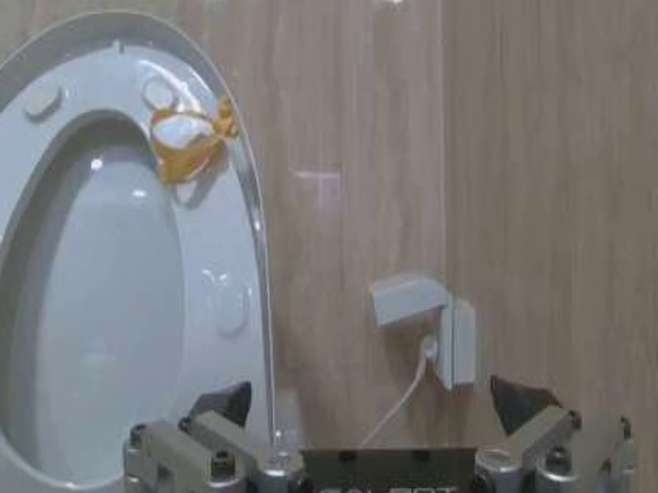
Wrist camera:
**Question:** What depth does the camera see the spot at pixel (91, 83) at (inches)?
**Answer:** About 23.3 inches from the camera.

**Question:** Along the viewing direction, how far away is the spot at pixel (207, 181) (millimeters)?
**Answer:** Maybe 552 millimeters.

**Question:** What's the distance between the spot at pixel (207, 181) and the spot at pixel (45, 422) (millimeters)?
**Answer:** Approximately 260 millimeters.

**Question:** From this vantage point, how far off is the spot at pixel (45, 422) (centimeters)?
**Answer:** I'd say 54.9 centimeters.

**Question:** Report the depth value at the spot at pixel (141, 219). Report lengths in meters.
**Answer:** I'd estimate 0.591 meters.

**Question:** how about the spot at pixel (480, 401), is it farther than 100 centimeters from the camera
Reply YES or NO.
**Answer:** NO.

